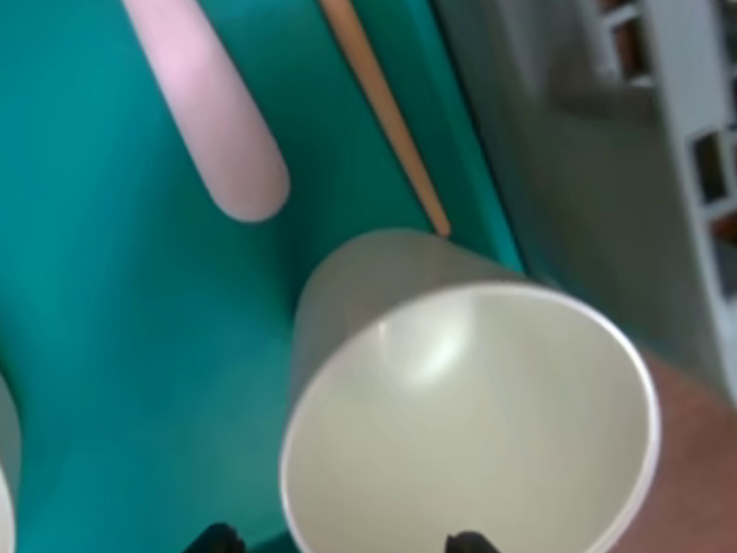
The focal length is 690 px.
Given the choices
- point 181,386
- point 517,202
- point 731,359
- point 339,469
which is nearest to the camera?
point 731,359

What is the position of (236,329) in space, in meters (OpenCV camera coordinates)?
(-0.040, 0.016, 0.206)

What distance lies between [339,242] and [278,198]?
24 mm

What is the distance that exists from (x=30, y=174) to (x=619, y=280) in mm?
150

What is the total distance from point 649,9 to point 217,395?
161 millimetres

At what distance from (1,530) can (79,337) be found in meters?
0.056

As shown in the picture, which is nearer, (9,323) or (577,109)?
(577,109)

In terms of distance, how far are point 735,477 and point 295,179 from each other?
20.2cm

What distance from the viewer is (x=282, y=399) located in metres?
0.216

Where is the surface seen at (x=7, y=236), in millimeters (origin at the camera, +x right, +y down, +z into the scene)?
(-100, -11, 187)

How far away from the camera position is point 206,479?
221 mm

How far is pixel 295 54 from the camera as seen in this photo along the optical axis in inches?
7.26

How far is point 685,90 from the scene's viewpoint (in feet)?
0.334

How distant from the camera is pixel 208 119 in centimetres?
18.0

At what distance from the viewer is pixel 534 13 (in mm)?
134

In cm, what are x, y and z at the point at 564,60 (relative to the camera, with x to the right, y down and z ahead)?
(3.7, -4.1, 13.3)

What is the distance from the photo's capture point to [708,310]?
117mm

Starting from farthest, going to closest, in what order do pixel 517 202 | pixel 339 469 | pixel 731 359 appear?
pixel 517 202, pixel 339 469, pixel 731 359

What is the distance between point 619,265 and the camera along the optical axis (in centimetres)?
14.2

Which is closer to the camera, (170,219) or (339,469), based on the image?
(339,469)

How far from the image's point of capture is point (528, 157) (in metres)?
0.163

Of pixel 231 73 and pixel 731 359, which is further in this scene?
pixel 231 73

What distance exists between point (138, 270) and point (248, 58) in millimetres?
66
